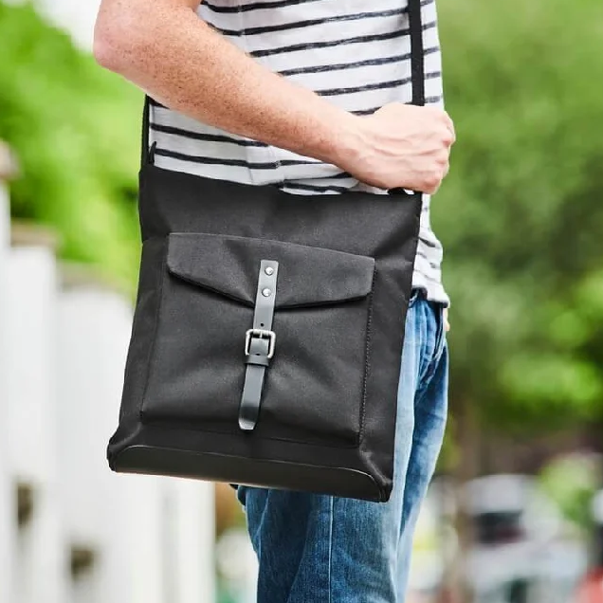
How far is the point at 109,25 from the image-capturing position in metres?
2.74

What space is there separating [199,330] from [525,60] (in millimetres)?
19207

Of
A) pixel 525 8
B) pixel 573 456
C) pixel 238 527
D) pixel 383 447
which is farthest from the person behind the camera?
pixel 573 456

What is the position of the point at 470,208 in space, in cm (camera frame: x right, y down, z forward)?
(162, -89, 2171)

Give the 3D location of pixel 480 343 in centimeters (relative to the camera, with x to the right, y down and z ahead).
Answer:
(171, 40, 2176)

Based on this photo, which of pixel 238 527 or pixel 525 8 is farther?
pixel 238 527

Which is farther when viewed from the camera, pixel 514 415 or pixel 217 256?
pixel 514 415

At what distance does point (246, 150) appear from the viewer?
287 centimetres

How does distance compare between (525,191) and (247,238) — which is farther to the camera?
(525,191)

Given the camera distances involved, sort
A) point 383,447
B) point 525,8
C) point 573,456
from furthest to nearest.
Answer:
point 573,456 > point 525,8 > point 383,447

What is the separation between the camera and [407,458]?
9.28 ft

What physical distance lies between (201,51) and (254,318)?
1.06 feet

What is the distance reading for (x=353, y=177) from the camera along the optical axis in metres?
2.83

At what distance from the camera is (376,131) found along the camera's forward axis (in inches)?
108

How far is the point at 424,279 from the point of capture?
291 cm

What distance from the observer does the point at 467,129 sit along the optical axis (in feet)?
71.3

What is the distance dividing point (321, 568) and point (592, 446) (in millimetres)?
46311

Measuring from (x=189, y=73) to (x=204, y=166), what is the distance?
0.22 m

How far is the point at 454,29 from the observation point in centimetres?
2178

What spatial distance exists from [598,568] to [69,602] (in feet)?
28.9

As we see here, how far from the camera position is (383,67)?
2857 millimetres

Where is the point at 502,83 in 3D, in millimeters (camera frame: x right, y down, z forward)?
(1914, -2076, 21661)

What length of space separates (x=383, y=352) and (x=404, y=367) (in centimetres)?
13
